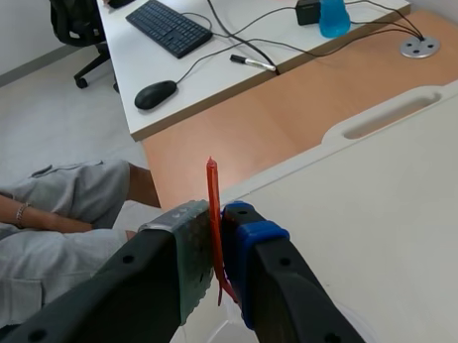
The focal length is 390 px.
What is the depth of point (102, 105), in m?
2.35
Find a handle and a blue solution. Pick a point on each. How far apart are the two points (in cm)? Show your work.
Handle: pixel (402, 105), depth ~ 38.8 cm
Blue solution: pixel (334, 16), depth ~ 84.3 cm
Offset across the image ~ 31.6 cm
Depth offset = 84.3 - 38.8 = 45.5 cm
Distance = sqrt(offset across the image**2 + depth offset**2) = sqrt(31.6**2 + 45.5**2) = 55.4 cm
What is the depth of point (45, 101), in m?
2.58
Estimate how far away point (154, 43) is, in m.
1.08
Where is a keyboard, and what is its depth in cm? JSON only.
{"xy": [171, 30], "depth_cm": 106.3}
